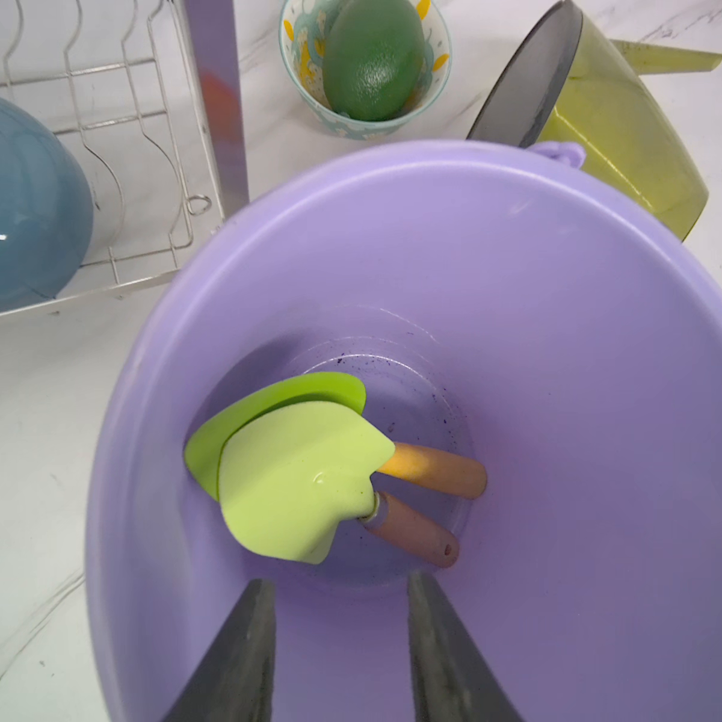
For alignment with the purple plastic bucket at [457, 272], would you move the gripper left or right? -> It's right for the purple plastic bucket at [457, 272].
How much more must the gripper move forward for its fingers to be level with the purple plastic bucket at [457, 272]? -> 4.3 in from the fingertips.
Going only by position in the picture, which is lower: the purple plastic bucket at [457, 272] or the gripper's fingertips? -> In the picture, the gripper's fingertips appear lower than the purple plastic bucket at [457, 272].
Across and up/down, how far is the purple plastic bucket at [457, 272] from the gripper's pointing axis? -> Shift 2.2 in to the right and 1.7 in up.
